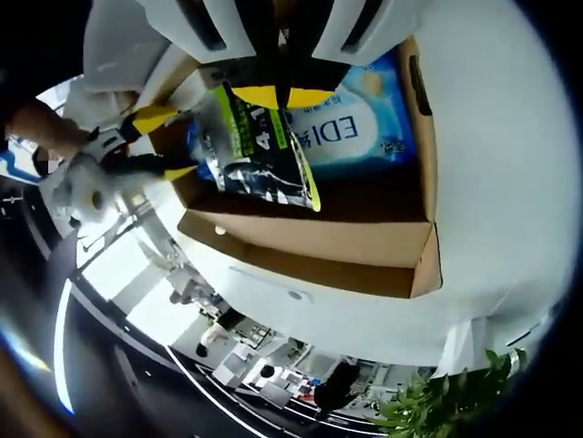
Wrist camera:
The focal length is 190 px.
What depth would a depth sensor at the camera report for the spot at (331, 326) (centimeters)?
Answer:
47.6cm
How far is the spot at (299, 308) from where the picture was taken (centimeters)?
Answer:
50.2cm
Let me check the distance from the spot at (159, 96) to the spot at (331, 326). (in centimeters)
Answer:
65.7cm
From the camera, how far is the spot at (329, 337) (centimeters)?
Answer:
55.6cm
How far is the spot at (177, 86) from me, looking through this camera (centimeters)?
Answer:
16.5cm
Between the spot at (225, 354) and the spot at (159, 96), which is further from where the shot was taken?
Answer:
the spot at (225, 354)
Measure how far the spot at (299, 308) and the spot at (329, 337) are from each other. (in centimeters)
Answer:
22.2cm
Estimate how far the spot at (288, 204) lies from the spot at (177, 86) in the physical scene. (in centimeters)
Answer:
17.7cm
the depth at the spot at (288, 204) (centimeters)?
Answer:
17.3cm
